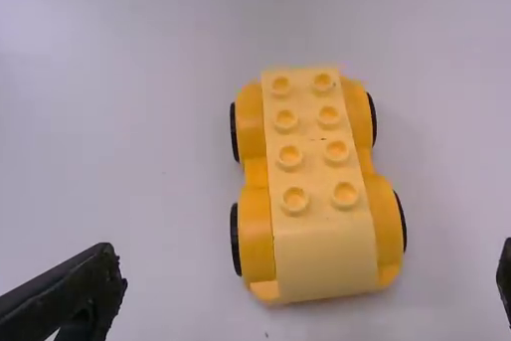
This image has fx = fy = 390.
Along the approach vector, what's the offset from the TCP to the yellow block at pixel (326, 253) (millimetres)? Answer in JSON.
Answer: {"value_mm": 20}
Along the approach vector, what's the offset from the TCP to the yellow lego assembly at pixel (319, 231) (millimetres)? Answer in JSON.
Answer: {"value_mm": 24}
